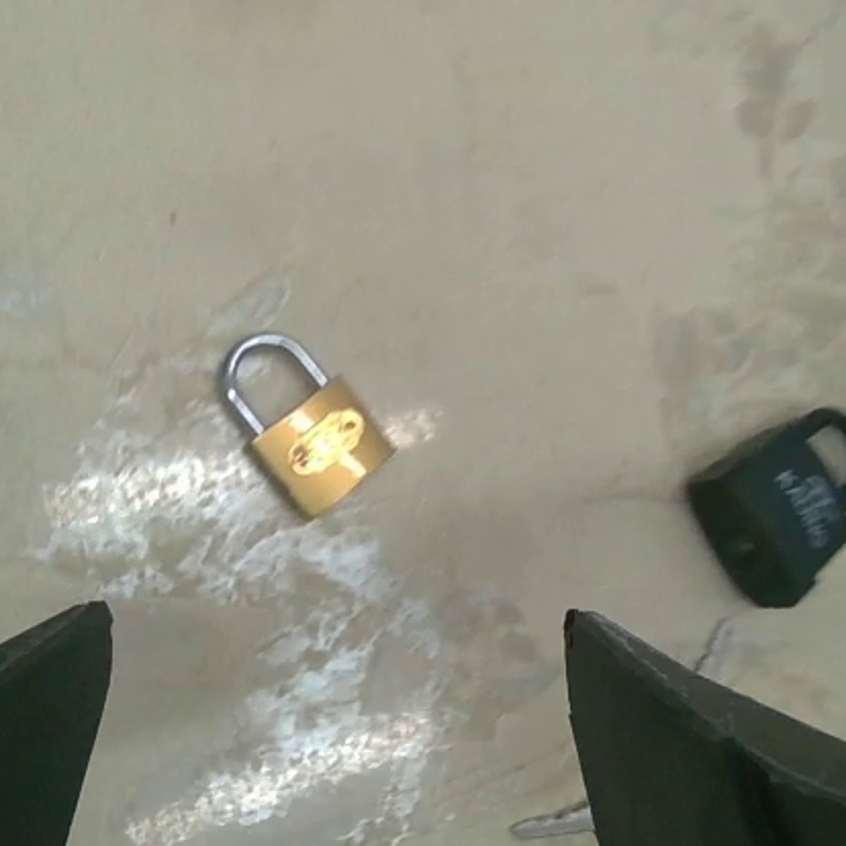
<question>Which direction, left or right, should a viewer glance to move from the brass padlock located at 309,438 over to the black padlock located at 779,522 in this picture?
a: right
b: left</question>
<answer>a</answer>
<question>If I drag the black padlock located at 779,522 straight toward the brass padlock located at 309,438, which way does it move in the image, left or right?
a: right
b: left</question>
<answer>b</answer>
